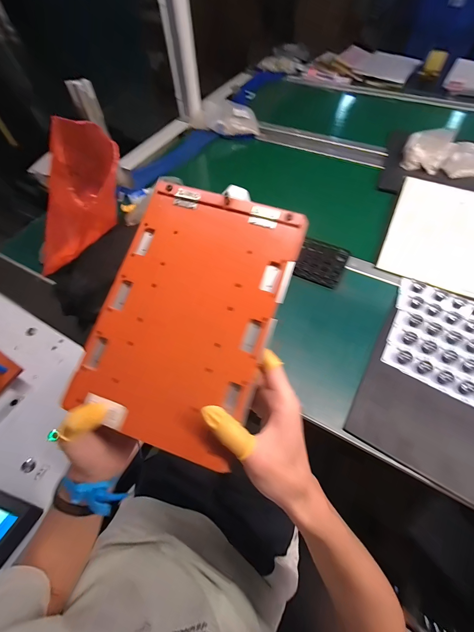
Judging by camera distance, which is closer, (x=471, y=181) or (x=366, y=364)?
(x=366, y=364)

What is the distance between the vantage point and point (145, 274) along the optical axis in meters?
0.270

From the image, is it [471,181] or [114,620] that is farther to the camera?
[471,181]

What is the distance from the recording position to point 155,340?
257 mm

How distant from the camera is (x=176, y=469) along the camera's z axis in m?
0.550

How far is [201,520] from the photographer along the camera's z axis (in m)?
0.513

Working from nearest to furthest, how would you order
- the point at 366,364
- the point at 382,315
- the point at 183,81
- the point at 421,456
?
1. the point at 421,456
2. the point at 366,364
3. the point at 382,315
4. the point at 183,81

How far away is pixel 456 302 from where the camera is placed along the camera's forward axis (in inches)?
21.26

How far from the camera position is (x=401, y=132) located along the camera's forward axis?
117.7 cm

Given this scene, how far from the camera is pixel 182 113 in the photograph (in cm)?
101.9

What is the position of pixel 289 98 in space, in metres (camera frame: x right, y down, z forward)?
(0.234, -0.973, 1.215)

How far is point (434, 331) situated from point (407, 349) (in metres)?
0.069

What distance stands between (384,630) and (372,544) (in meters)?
0.598

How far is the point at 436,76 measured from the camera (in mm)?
1119

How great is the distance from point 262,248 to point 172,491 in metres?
0.514

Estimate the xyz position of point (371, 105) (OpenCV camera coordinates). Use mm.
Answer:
(573, -900, 1159)

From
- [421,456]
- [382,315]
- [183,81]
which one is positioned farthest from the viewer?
[183,81]

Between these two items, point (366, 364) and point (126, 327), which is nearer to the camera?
point (126, 327)

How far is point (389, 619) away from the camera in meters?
0.284

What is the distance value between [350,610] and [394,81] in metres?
1.585

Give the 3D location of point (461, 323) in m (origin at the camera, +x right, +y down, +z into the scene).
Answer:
(0.424, 0.013, 0.513)

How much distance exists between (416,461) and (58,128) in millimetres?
811

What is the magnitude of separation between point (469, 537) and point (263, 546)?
698mm
